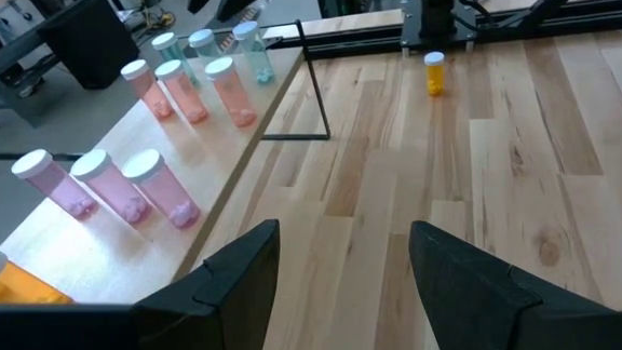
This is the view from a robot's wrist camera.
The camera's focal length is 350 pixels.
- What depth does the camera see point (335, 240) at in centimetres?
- 39.6 cm, roughly.
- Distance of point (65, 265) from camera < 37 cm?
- Yes.
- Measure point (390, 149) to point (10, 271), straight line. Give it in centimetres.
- They're about 39.8 cm apart.
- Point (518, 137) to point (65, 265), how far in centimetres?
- It's about 48.6 cm.
